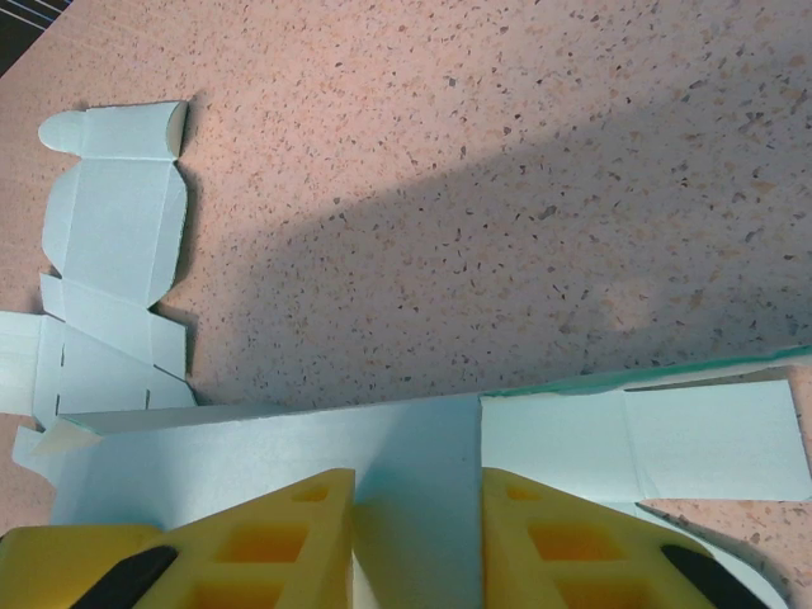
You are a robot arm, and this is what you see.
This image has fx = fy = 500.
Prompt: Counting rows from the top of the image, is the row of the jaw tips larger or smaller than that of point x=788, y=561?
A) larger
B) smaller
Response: B) smaller

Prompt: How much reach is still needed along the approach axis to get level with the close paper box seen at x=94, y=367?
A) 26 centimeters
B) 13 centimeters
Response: A) 26 centimeters

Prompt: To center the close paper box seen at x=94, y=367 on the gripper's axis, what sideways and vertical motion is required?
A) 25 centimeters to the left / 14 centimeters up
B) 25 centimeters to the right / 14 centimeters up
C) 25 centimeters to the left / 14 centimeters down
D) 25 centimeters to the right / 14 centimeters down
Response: C) 25 centimeters to the left / 14 centimeters down

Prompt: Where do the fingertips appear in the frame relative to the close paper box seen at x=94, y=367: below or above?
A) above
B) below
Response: B) below

